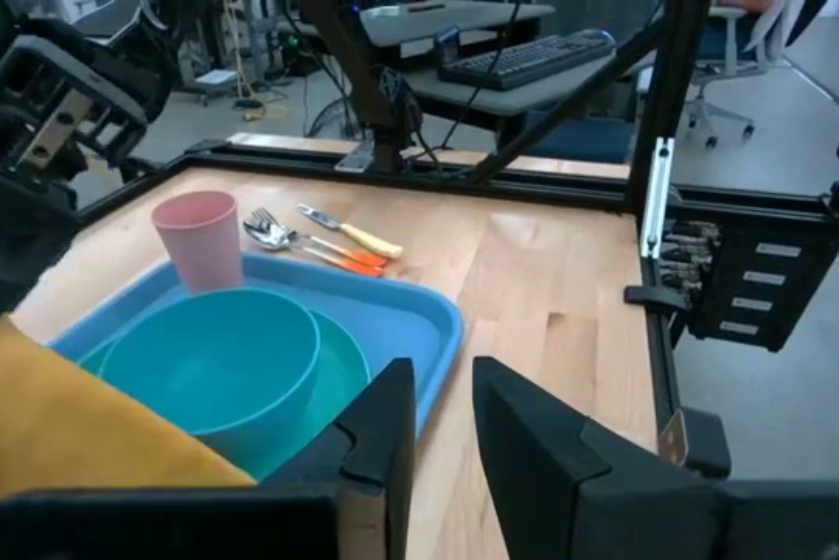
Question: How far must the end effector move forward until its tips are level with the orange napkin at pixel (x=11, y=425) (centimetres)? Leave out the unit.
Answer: 6.7

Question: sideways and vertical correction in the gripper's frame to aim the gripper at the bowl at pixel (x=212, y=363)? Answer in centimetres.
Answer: left 15.8 / down 14.6

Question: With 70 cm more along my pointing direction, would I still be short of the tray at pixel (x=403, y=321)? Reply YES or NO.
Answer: NO

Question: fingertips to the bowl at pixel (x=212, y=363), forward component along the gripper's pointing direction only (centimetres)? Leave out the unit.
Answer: 27.0

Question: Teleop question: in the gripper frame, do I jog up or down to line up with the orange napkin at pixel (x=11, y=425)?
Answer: down

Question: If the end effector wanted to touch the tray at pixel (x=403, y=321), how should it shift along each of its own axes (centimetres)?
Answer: right 0.1 / down 15.1 / forward 36.7

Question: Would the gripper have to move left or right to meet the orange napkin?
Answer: left

